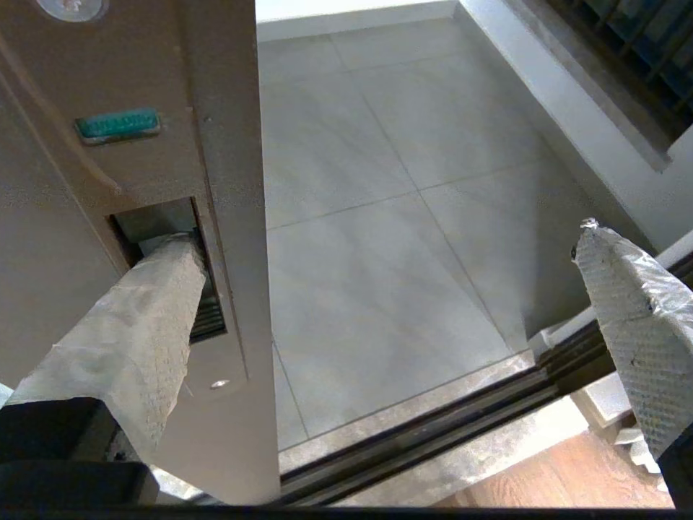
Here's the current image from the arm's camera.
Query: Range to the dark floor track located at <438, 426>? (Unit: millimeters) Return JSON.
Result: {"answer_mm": 1227}
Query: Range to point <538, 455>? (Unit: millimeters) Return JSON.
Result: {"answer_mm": 1176}
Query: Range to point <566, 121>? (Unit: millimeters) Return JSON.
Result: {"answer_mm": 1780}
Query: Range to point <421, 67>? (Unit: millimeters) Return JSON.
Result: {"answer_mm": 1891}
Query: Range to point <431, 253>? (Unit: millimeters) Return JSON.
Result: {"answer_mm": 1502}
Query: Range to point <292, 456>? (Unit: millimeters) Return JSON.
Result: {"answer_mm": 1155}
